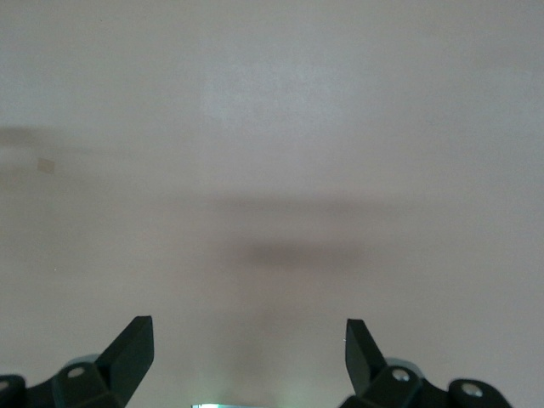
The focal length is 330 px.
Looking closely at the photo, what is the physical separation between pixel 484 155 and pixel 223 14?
0.478 meters

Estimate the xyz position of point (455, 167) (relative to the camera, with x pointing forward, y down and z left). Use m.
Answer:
(0.541, -0.062, -0.300)

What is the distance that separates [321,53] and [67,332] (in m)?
0.696

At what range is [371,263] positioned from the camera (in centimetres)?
58.1

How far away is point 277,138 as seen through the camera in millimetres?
545

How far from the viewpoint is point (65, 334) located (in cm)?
63.9

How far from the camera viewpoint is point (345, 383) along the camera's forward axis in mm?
634

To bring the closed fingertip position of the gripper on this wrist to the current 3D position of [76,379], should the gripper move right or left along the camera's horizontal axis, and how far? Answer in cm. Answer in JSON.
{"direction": "left", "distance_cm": 5.1}

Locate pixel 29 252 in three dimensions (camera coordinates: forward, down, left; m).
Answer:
(0.606, 0.087, 0.456)

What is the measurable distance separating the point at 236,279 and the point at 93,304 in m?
0.283

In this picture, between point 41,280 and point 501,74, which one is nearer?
point 501,74

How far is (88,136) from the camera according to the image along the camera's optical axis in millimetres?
558

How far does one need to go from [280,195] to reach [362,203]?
14.0 cm

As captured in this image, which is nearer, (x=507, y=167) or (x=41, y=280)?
(x=507, y=167)

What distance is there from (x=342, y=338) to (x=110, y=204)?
48.9cm

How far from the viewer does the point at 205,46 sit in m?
0.520

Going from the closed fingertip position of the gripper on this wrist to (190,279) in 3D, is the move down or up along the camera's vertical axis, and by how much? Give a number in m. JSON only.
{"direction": "down", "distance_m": 0.076}

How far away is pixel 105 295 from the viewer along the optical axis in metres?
0.618

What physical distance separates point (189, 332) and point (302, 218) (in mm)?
310

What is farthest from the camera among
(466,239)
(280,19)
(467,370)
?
(467,370)

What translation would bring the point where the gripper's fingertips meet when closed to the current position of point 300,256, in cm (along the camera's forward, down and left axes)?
(42.1, 3.1, -5.7)

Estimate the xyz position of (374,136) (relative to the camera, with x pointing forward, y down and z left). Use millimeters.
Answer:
(537, -113, -164)

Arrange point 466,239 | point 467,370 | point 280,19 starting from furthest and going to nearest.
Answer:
point 467,370, point 466,239, point 280,19

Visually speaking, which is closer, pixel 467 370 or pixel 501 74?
pixel 501 74

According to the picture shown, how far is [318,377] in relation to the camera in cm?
63.4

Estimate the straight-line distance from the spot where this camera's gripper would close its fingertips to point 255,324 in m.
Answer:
0.481

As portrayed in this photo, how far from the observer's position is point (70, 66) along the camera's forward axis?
1.760 ft
